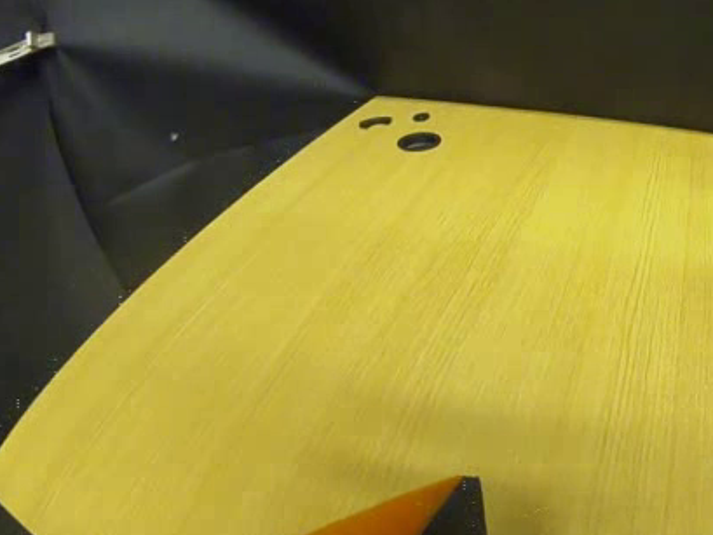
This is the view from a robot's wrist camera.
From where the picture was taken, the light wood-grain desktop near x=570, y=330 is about 0.382 m away.
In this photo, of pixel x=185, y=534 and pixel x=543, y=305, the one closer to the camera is pixel x=185, y=534.
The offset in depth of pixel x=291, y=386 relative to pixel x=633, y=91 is -0.172 m.
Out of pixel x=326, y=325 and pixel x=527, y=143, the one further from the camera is pixel x=527, y=143.
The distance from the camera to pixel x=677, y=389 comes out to 0.313 m.
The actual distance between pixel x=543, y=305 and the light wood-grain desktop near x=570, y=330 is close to 0.035 m.
